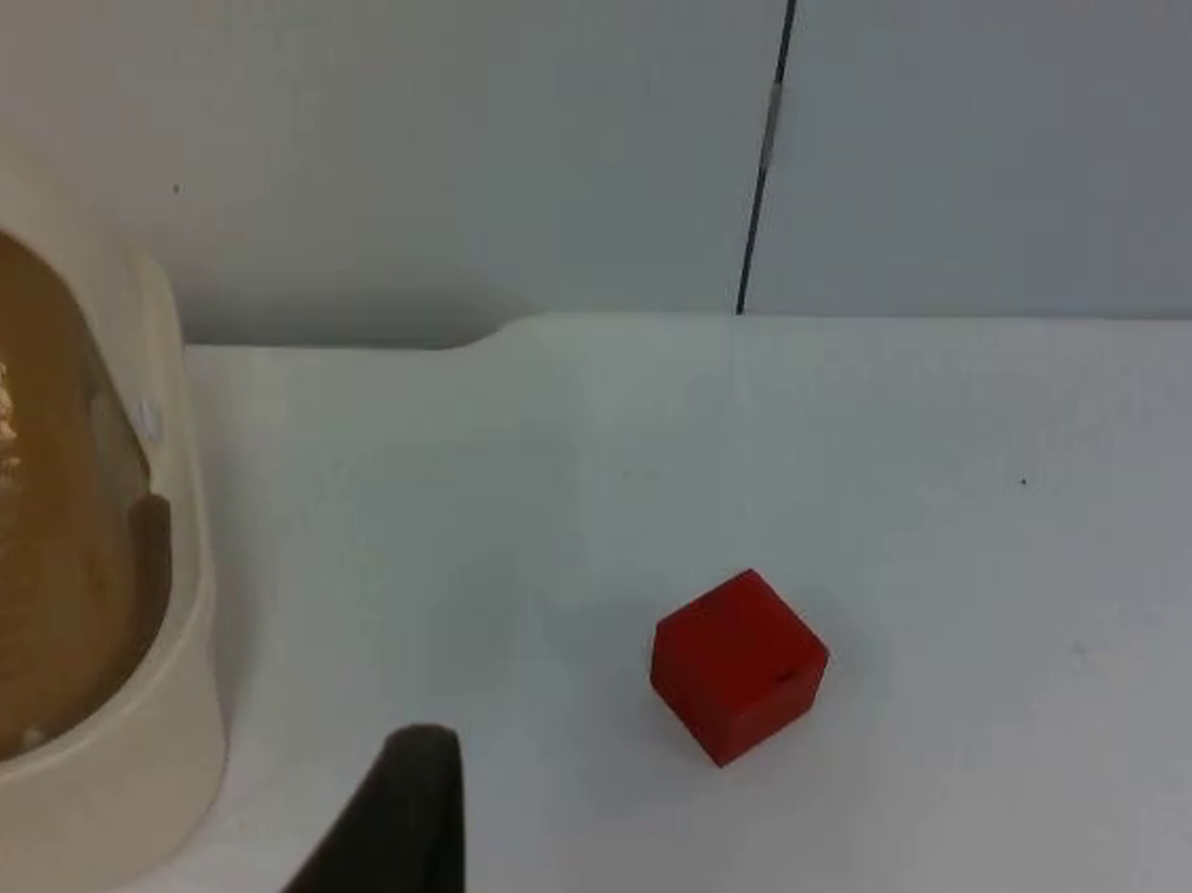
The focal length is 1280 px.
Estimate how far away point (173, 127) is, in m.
0.624
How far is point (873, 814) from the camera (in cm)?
52.3
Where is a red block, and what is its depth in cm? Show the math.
Position in the image: (736, 665)
Edge pixels: (675, 713), (798, 613)
Size in pixels = sqrt((798 - 675)^2 + (713 - 613)^2) = 159 px
Physical size: about 6.8 cm
Depth = focal length * physical size / size in pixels = 1280 * 6.8 / 159 = 54.7 cm
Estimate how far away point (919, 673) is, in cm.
56.6
